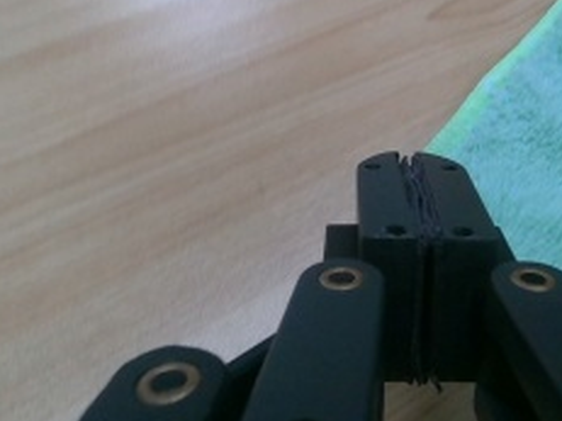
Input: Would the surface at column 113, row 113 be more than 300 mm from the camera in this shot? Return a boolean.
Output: False
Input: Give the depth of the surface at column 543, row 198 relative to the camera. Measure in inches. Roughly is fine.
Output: 5
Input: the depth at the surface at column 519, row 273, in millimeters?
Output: 75
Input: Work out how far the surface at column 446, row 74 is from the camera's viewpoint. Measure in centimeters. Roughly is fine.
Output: 16
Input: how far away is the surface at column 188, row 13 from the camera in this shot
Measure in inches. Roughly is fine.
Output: 7
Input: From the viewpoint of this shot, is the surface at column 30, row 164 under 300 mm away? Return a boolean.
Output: True
